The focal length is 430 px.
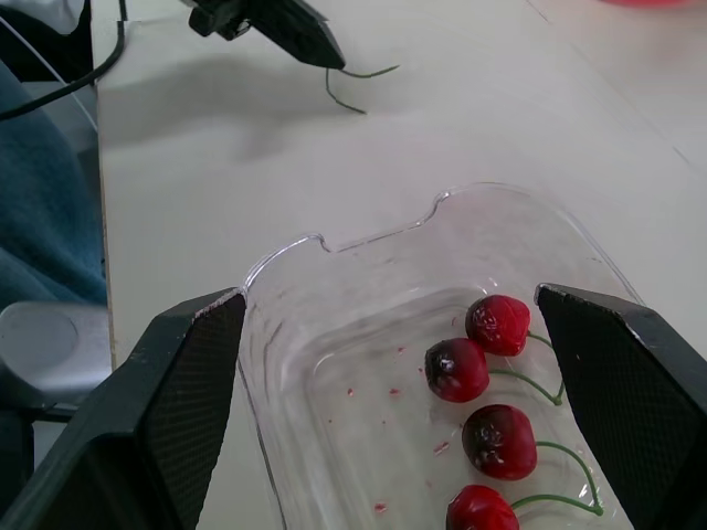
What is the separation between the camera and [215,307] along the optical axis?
0.083m

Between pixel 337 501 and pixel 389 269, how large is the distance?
0.123m

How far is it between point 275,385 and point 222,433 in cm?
14.3

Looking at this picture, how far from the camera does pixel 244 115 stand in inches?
12.68

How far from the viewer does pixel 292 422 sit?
21.2 cm

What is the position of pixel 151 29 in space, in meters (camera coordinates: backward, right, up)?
(-0.377, -0.176, 0.205)

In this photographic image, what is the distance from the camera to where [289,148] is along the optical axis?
30.5 cm

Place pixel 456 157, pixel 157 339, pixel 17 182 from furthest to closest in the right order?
pixel 17 182 > pixel 456 157 > pixel 157 339

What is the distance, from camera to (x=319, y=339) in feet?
0.768

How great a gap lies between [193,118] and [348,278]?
0.177 meters

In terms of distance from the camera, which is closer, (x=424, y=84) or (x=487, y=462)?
(x=487, y=462)

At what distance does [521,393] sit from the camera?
0.707ft

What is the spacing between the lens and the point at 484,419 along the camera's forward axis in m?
0.194

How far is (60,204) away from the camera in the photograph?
0.686 m

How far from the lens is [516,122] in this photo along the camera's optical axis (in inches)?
12.62

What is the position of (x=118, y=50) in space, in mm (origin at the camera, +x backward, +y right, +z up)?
(-359, -195, 178)

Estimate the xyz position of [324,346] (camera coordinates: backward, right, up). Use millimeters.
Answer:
(-232, -16, -43)

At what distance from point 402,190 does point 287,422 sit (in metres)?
0.158

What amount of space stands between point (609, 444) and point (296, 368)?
170 millimetres

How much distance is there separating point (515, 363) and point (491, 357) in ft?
0.041

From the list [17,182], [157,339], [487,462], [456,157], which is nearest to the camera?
[157,339]

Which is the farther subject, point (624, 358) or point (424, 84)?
point (424, 84)
